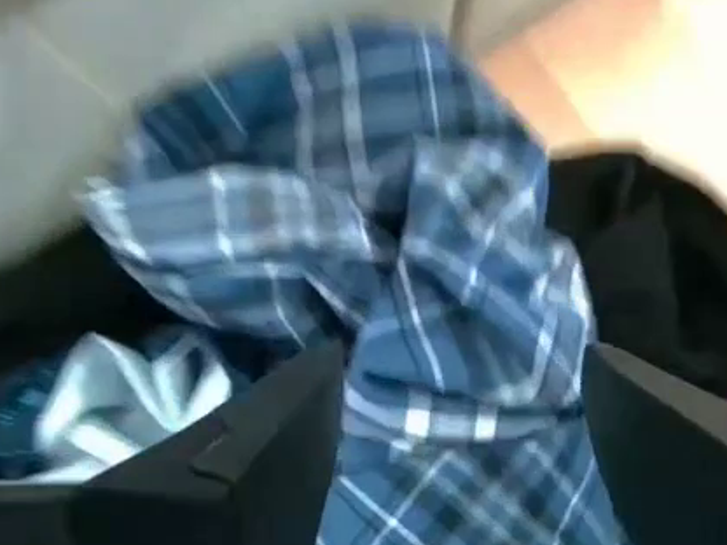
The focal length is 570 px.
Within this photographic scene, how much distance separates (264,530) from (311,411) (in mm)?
19

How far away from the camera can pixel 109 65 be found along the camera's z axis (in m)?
0.165

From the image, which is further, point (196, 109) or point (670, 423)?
point (196, 109)

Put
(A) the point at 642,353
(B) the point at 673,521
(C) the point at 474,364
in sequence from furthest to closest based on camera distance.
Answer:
1. (A) the point at 642,353
2. (C) the point at 474,364
3. (B) the point at 673,521

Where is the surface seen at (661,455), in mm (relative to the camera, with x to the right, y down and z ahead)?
(42, 26, 76)

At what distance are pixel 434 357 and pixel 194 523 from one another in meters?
0.112

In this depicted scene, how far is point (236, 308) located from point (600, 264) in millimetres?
165

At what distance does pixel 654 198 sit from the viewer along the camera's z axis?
0.259 m

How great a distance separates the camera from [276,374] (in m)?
0.086

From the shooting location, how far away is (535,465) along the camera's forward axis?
168 mm

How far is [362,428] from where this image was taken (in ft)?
0.522

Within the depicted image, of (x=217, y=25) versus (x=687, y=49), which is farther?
(x=687, y=49)

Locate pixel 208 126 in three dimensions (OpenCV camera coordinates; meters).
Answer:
(-0.051, -0.049, 0.196)

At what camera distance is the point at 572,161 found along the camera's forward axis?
0.273 meters

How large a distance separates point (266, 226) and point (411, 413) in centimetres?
6.8

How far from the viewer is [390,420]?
15.6cm

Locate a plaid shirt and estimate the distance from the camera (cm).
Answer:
(436, 271), 15.6 cm

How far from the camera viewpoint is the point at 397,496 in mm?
165
